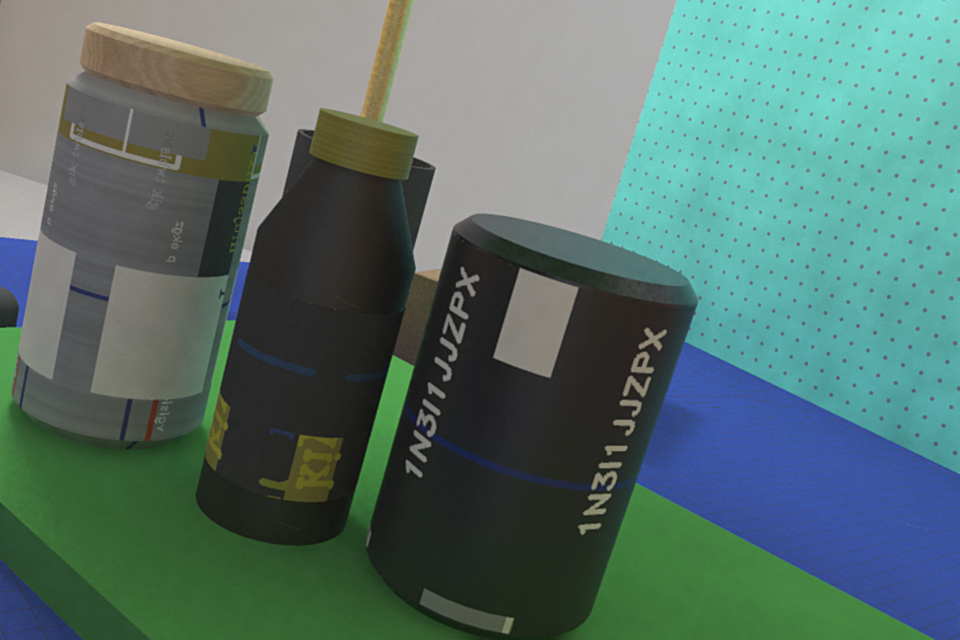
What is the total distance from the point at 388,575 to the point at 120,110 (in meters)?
0.159

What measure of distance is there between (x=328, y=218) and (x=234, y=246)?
63mm

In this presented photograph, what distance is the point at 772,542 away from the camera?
1.498 ft

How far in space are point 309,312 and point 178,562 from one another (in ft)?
0.256

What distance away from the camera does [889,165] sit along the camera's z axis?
72.7 cm

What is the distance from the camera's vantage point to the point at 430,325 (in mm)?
283

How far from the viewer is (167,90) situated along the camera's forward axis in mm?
295

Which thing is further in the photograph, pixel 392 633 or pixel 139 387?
pixel 139 387

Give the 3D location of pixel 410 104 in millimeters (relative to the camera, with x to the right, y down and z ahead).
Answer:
(-275, -854, 3908)

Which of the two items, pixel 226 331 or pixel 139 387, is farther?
pixel 226 331

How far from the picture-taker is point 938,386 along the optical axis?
69.2cm

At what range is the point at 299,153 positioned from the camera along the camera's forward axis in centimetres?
58.4

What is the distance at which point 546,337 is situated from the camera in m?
0.256

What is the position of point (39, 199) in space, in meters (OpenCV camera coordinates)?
(-1.773, -0.485, 3.968)

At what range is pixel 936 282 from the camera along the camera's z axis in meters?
0.697

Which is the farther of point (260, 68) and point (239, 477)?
point (260, 68)

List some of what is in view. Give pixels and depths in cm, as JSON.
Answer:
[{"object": "jar", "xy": [140, 239], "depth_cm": 30.3}]

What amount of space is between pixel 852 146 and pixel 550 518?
0.579 meters
